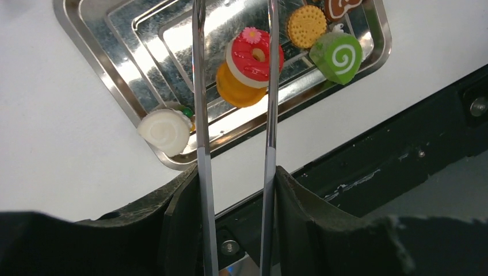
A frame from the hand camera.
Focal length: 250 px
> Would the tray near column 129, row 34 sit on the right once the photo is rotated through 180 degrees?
Yes
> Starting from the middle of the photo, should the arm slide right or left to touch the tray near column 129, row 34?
Left
